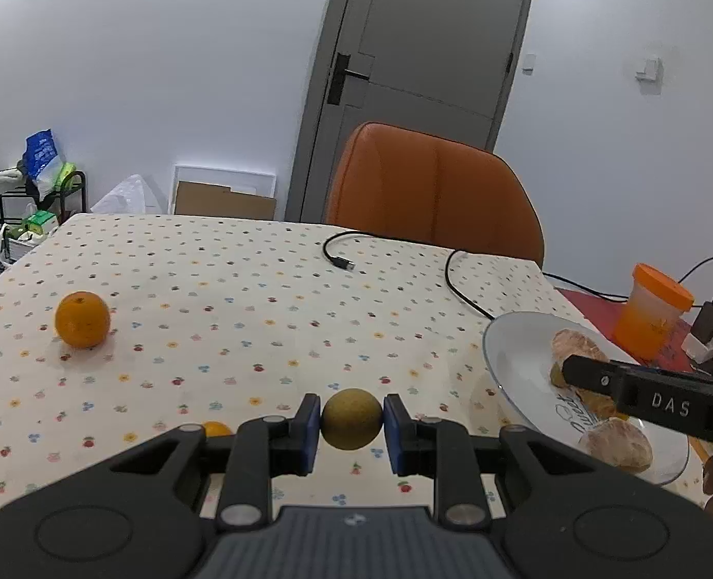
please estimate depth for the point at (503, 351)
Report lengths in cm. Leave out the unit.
29
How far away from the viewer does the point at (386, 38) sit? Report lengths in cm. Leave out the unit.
137
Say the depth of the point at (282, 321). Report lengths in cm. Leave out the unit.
30
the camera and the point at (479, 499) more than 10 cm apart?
No.
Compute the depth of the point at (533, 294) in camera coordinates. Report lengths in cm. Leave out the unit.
49
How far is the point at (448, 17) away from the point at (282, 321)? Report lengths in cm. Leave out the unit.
168
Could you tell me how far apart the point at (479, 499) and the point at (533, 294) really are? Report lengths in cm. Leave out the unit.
48
